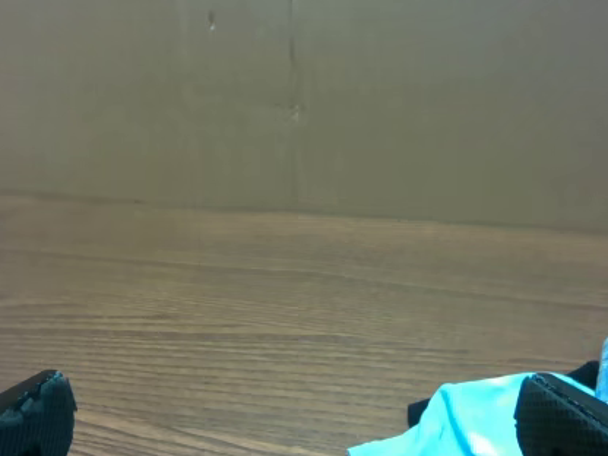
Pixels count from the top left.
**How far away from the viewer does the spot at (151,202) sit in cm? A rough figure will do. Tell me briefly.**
Its depth is about 70 centimeters.

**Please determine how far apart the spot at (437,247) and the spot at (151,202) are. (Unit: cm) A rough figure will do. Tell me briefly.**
Estimated: 41 centimeters.

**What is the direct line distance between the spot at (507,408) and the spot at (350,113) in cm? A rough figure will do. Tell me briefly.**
Around 39 centimeters.

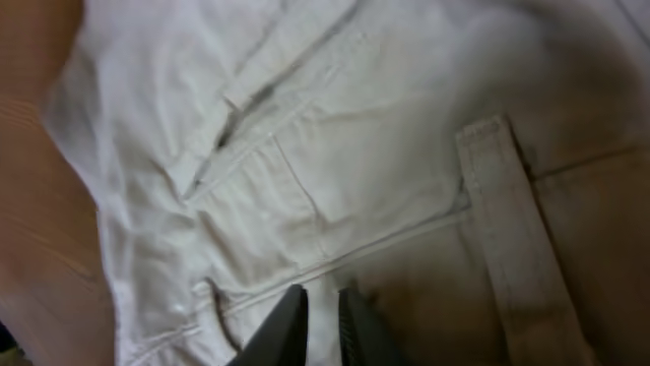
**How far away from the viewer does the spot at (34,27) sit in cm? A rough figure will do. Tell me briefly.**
Its depth is about 32 centimeters.

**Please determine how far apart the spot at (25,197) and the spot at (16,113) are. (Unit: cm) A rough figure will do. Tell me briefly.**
Estimated: 10 centimeters.

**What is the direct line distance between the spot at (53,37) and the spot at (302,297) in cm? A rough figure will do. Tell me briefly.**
Around 36 centimeters.

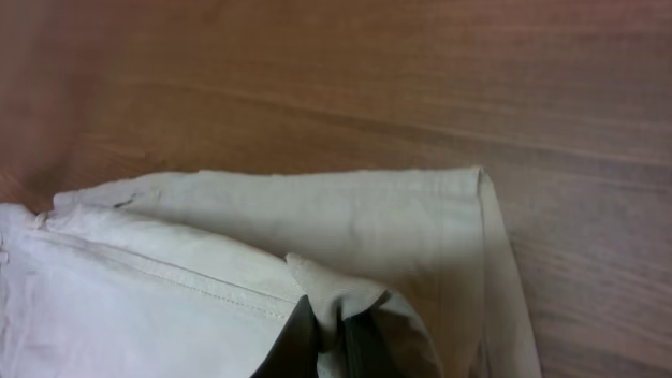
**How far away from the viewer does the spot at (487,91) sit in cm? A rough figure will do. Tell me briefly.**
Its depth is about 25 centimeters.

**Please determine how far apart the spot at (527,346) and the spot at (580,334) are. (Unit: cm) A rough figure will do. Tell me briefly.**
Estimated: 3 centimeters.

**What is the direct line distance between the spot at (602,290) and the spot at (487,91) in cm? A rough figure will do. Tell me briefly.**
Around 14 centimeters.

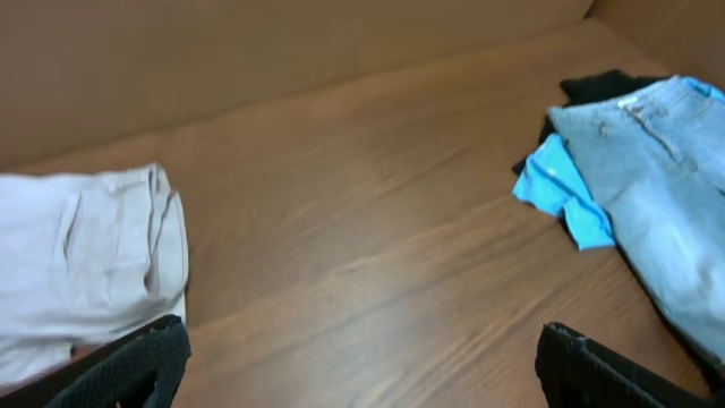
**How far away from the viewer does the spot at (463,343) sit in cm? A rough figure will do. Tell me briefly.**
Its depth is about 50 centimeters.

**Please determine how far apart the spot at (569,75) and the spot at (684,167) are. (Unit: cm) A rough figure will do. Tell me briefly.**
Estimated: 31 centimeters.

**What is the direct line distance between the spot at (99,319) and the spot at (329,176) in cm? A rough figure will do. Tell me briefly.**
Around 37 centimeters.

